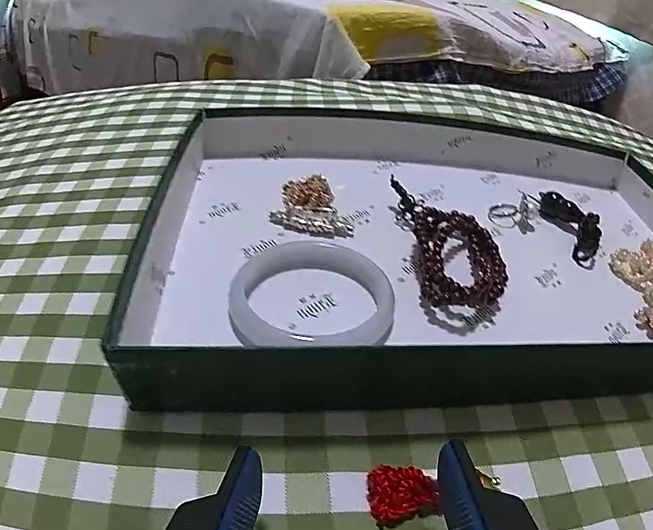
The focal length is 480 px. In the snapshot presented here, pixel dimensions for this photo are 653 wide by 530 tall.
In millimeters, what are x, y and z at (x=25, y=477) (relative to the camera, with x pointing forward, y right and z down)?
(129, -108, 69)

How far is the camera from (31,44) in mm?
1423

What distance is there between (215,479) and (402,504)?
6.1 centimetres

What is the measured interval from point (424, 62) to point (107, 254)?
61.4 cm

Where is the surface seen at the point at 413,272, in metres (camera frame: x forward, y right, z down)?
(0.228, 0.042, 0.003)

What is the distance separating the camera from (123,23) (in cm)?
89.6

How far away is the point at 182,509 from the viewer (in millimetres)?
85

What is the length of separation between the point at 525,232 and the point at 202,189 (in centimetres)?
19.6

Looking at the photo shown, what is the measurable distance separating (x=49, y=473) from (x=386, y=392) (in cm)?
12.4

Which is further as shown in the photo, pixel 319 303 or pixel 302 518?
pixel 319 303

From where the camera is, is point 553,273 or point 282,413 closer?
point 282,413

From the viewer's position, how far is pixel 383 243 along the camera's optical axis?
0.245m

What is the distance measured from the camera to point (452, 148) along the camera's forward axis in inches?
12.79

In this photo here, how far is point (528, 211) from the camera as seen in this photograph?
0.292m

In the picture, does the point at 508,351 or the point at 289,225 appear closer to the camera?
the point at 508,351

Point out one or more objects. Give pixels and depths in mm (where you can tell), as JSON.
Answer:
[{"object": "bed", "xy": [268, 16], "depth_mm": 612}, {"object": "ring", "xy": [503, 215]}, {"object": "dark red bead strand", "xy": [457, 263]}, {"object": "pale jade bangle", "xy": [313, 293]}, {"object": "green tray", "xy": [420, 375], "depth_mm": 150}]

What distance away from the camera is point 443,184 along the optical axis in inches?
12.01

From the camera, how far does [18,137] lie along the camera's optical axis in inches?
14.32
